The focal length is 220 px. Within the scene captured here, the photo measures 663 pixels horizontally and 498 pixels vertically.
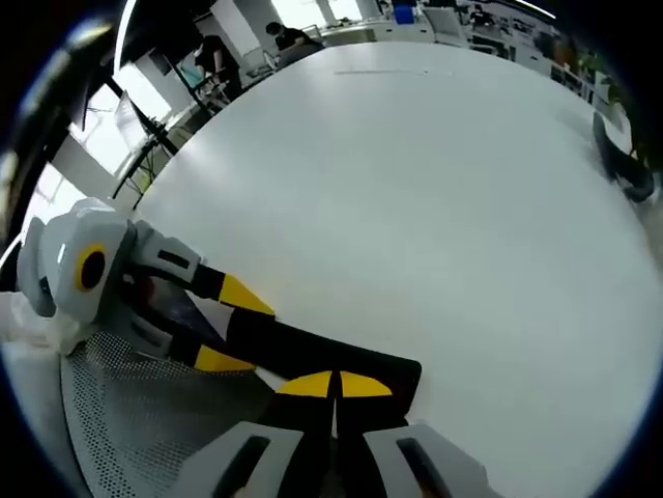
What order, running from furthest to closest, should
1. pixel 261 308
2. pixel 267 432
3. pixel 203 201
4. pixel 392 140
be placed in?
pixel 203 201
pixel 392 140
pixel 261 308
pixel 267 432

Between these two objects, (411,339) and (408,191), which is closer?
(411,339)

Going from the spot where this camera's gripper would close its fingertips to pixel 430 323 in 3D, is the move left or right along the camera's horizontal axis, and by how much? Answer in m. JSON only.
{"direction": "right", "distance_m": 0.054}

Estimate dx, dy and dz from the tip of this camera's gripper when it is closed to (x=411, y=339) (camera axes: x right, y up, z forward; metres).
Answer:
(0.040, 0.007, 0.004)

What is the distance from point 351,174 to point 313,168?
50 millimetres

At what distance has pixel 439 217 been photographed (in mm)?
160

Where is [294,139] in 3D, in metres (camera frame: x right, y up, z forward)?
(-0.056, 0.184, 0.275)

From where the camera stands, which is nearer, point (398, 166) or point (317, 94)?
point (398, 166)

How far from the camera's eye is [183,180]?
36.7cm

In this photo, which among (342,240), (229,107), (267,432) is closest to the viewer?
(267,432)

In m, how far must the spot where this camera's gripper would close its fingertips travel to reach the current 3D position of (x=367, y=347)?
0.02

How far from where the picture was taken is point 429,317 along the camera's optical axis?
0.438 ft

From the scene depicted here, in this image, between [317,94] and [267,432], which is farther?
[317,94]

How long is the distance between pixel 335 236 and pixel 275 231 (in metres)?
0.06

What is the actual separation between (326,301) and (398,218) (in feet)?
0.29

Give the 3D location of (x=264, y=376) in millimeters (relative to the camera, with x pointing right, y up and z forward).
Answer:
(-52, -84, 147)

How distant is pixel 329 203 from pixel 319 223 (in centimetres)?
2.3

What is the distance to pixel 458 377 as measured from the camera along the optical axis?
0.11m

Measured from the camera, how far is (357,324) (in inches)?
5.79

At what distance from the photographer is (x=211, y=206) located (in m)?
0.27

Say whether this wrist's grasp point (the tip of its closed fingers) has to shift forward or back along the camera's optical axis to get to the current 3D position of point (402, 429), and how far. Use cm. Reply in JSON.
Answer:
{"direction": "back", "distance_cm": 7.6}

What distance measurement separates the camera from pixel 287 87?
1.436 feet

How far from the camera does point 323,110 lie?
0.30m

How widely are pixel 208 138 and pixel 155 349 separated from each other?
56.5 cm

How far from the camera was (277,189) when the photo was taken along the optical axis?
23.4cm

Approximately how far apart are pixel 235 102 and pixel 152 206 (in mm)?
491

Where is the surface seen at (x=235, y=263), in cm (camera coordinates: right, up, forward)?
(-9.8, 0.3, 20.5)
